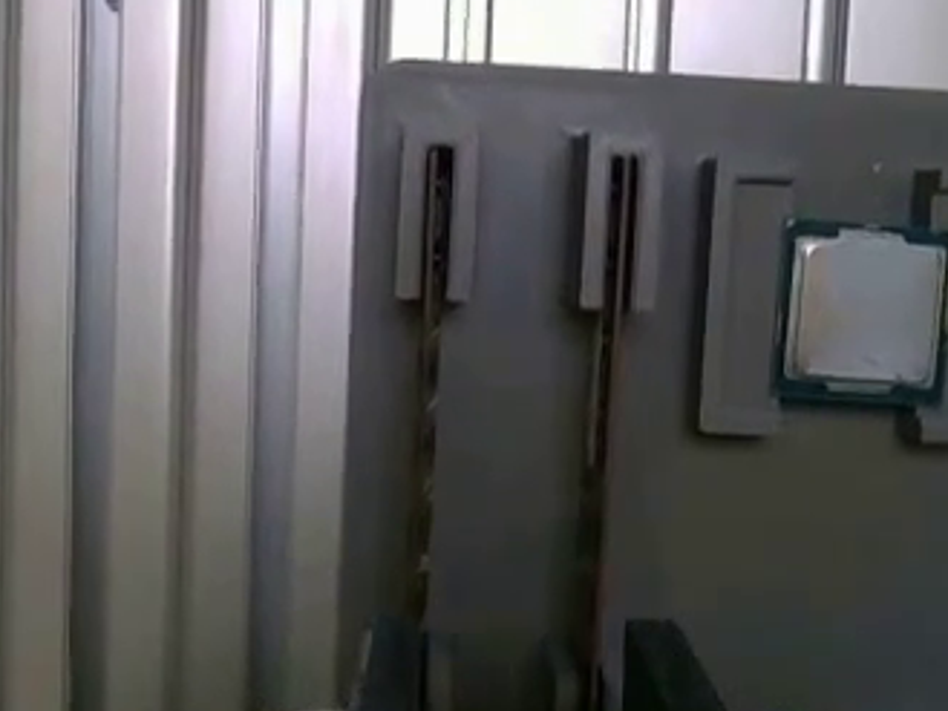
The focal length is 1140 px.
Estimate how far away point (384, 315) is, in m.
0.24
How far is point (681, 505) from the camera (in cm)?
24.6
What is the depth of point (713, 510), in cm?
24.6
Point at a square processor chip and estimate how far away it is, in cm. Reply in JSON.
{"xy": [865, 286], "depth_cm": 23.2}
